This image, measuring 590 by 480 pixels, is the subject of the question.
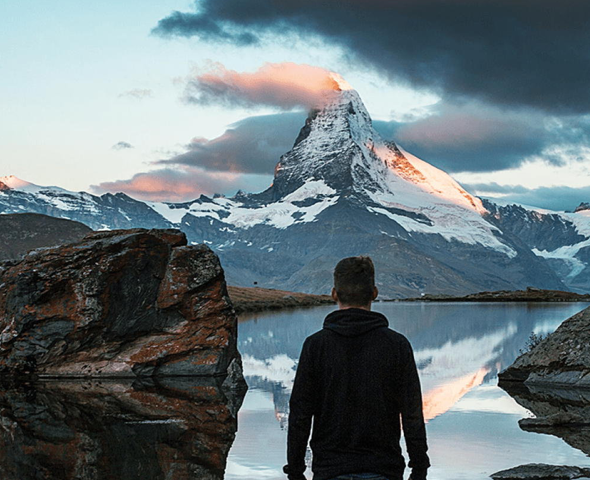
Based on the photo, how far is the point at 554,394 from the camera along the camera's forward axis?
24.7m

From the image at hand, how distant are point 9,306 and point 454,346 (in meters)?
26.3

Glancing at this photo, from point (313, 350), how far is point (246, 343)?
42.9m

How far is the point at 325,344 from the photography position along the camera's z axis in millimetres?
6910

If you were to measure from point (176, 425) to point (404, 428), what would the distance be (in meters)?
12.3

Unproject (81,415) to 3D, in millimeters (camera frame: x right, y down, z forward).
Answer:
(-5253, 4340, 20129)

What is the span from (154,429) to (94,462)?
3355mm

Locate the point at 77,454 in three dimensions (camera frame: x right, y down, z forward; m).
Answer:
(-4.06, 4.02, 15.24)

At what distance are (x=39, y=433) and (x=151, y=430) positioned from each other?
2408mm

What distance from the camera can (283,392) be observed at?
26.1 meters

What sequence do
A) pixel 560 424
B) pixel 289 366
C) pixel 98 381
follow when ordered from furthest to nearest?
pixel 289 366 > pixel 98 381 > pixel 560 424

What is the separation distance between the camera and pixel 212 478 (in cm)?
1353

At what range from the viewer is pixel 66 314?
2954cm

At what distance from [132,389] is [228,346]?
4.76m

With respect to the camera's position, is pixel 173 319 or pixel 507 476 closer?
pixel 507 476

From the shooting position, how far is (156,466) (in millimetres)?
14059

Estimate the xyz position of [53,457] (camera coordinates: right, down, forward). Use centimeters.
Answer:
(-445, 402, 1508)

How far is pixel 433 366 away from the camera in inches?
1365

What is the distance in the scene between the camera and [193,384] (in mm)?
27450

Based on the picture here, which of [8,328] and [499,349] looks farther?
[499,349]

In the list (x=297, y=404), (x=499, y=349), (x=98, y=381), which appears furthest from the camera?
(x=499, y=349)

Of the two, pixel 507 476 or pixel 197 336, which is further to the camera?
pixel 197 336

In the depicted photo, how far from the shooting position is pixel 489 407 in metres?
22.5
